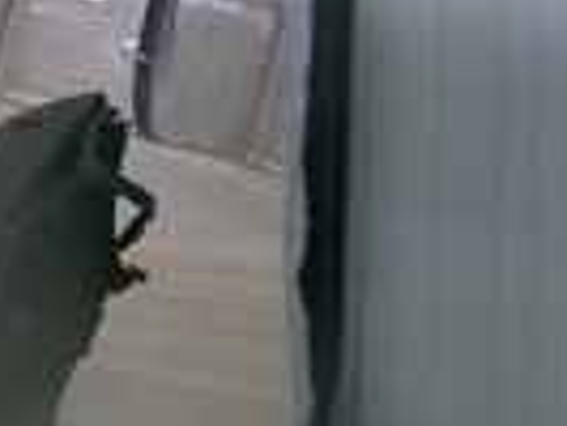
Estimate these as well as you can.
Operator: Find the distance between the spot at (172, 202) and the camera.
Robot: roughly 0.273 m
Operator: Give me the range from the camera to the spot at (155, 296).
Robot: roughly 0.275 m
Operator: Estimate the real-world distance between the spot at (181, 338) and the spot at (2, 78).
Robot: roughly 0.093 m
